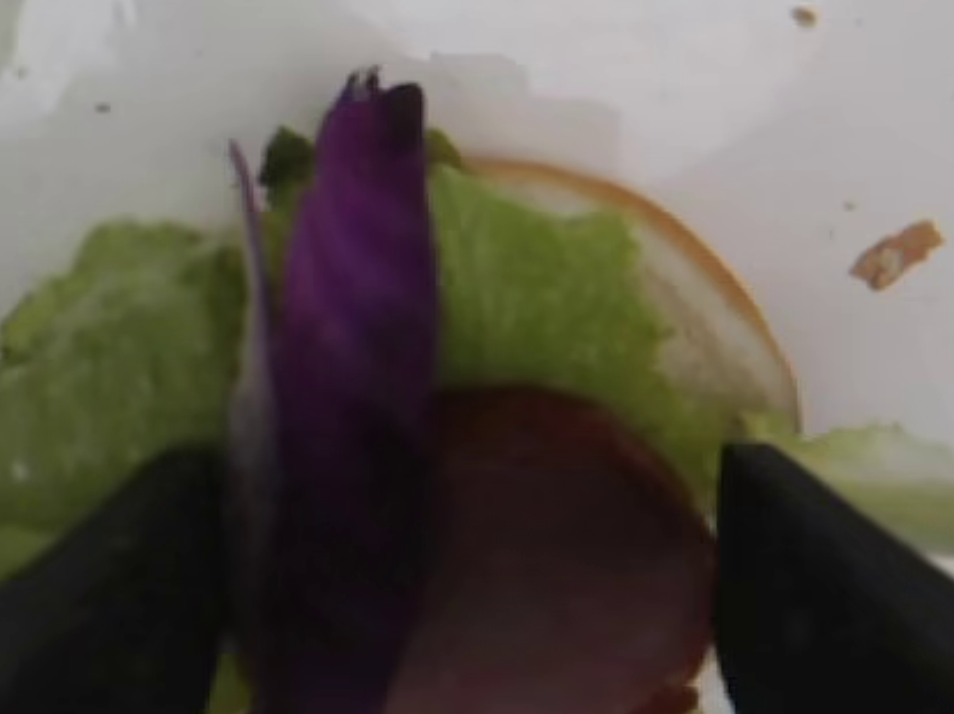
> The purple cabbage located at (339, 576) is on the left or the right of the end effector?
left
